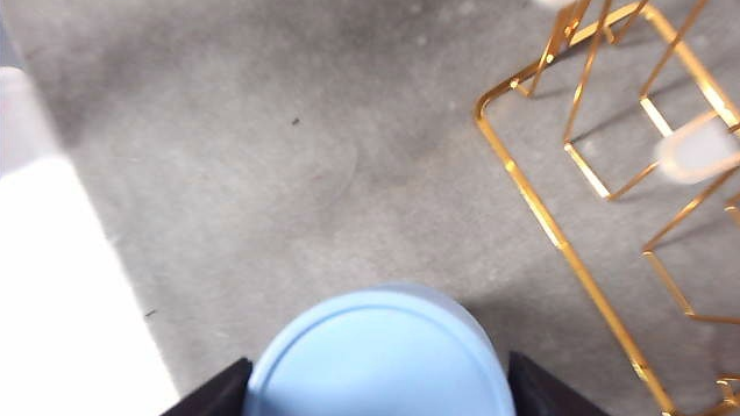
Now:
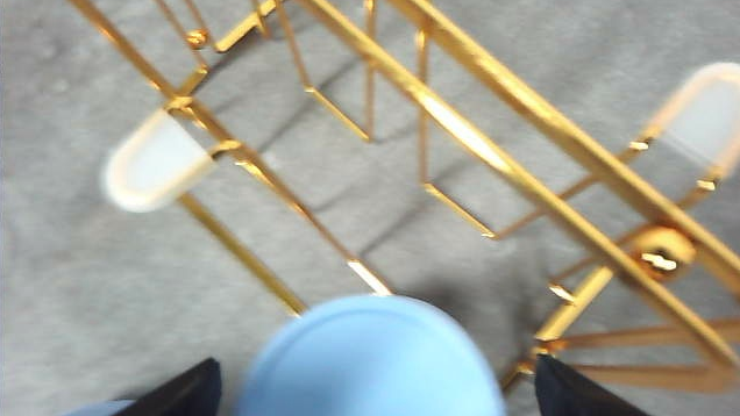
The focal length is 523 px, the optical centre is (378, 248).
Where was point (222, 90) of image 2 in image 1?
[559, 77]
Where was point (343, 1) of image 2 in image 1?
[684, 28]
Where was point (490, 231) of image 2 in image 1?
out of view
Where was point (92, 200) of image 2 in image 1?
[430, 142]
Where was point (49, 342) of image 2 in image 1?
[374, 244]
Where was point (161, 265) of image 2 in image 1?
[475, 209]
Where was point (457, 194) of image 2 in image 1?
out of view
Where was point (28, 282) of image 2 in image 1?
[365, 194]
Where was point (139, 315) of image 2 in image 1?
[449, 244]
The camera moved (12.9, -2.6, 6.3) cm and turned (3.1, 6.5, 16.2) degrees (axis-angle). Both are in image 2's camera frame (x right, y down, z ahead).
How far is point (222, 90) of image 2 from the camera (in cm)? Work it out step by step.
In image 1: (559, 77)
Lens distortion: small
With the camera's turn undone = (559, 77) rotated by (-3.1, -6.5, -16.2) degrees = (445, 78)
Disparity in x = 445 - 222 = 223 px
Pixels from centre = 445 - 378 = 67 px
Depth = (focal length * move right - pixels from centre * move ahead) / disparity = (523 * 12.9 - 67 * 6.3) / 223 = (6746.7 - 422.1) / 223 = 6324.6 / 223 = 28.4 cm
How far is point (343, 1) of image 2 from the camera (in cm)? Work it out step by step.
In image 1: (684, 28)
Lens distortion: small
With the camera's turn undone = (684, 28) rotated by (-3.1, -6.5, -16.2) degrees = (541, 8)
Disparity in x = 541 - 343 = 198 px
Pixels from centre = 541 - 378 = 163 px
Depth = (focal length * move right - pixels from centre * move ahead) / disparity = (523 * 12.9 - 163 * 6.3) / 198 = (6746.7 - 1026.9) / 198 = 5719.8 / 198 = 28.9 cm
